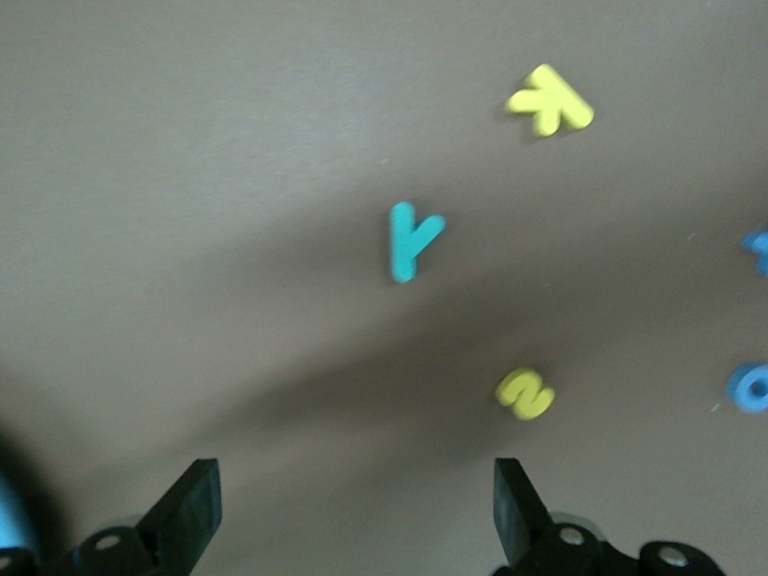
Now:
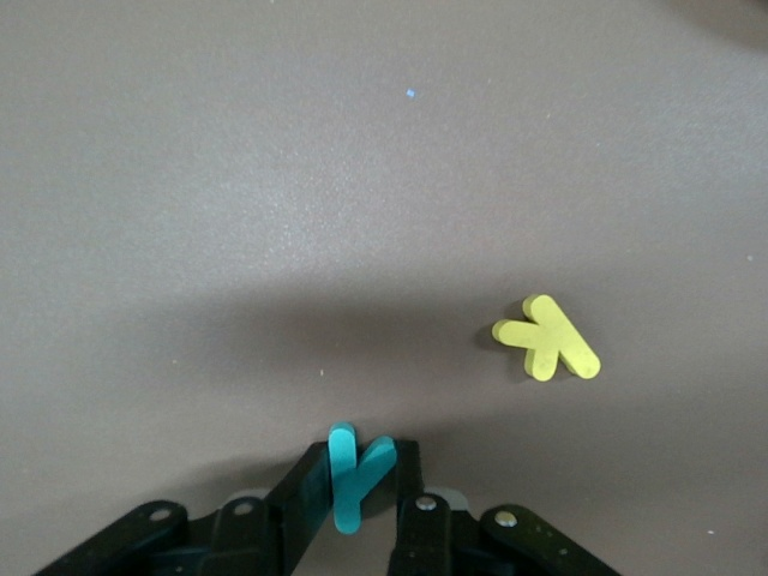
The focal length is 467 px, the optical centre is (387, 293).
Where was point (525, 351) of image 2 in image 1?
[533, 114]
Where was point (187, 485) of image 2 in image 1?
[305, 261]
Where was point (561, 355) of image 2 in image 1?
[562, 111]
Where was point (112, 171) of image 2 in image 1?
[194, 29]
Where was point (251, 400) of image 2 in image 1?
[337, 190]
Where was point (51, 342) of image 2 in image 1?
[185, 174]
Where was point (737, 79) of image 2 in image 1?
out of view
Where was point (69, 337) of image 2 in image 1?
[196, 168]
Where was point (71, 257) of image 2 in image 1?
[182, 106]
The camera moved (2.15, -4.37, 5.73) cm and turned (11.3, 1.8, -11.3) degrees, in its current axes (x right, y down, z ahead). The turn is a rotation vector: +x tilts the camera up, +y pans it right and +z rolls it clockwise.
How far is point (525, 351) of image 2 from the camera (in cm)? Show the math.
Same point in image 1: (533, 114)
Lens distortion: small
Corrected for the turn = (533, 114) rotated by (-11.3, -1.8, 11.3) degrees = (532, 242)
Parallax in y = 242 - 351 = -109 px
Pixels from centre = 242 - 293 = -51 px
Depth = (focal length * move down - pixels from centre * move ahead) / parallax = (467 * (-4.37) - (-51) * 5.73) / (-109) = (-2040.79 - (-292.23)) / (-109) = -1748.56 / (-109) = 16.0 cm
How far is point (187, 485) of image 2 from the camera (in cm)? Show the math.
Same point in image 1: (305, 261)
Lens distortion: small
Corrected for the turn = (305, 261) rotated by (-11.3, -1.8, 11.3) degrees = (288, 336)
Parallax in y = 336 - 485 = -149 px
Pixels from centre = 336 - 293 = 43 px
Depth = (focal length * move down - pixels from centre * move ahead) / parallax = (467 * (-4.37) - 43 * 5.73) / (-149) = (-2040.79 - 246.39) / (-149) = -2287.18 / (-149) = 15.4 cm
